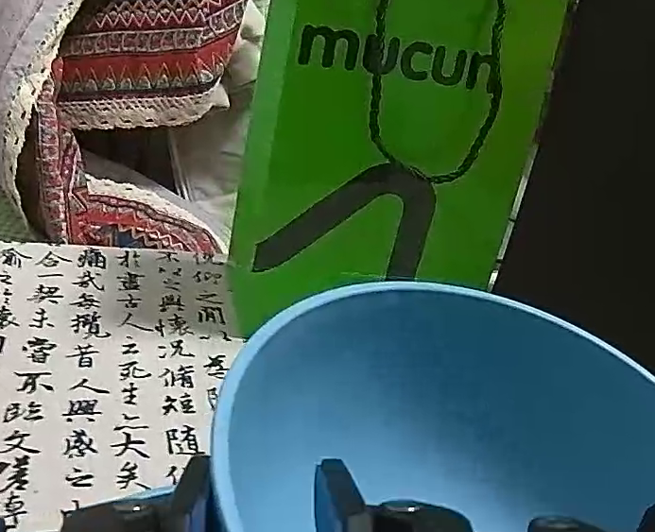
(1) Measure how far the blue bowl @ <466, 427> and the spot at <137, 437> are from each other. I need it in centimeters. No need to be exact.
Solution: 22
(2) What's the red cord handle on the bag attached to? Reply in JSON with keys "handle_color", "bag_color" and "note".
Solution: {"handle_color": "black", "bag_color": "green", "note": "The cord handle isn't red; it's a dark twisted cord hanging over the front of the green bag."}
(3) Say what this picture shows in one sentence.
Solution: A wrist or gripper camera view of a blue bowl in front of a green bag with a cord handle, with a sheet of Chinese calligraphy and red patterned fabric to the left.
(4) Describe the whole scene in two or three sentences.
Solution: A light blue bowl fills the lower right, with dark gripper parts along the bottom edge. Behind it is a green bag with dark lettering and a twisted cord handle, next to a dark area on the right. On the left there's a pale sheet covered in black Chinese characters, with red patterned, lace-trimmed fabric above it.
(5) Along the viewing direction, how far away is the blue bowl @ <466, 427> in centimeters? No need to be exact.
Solution: 23
(6) Need depth of the spot at <137, 437> from the camera. I need it in centimeters. No need to be exact.
Solution: 38
(7) How much distance separates the camera from the spot at <499, 308> in centimeters? No need to be exact.
Solution: 22
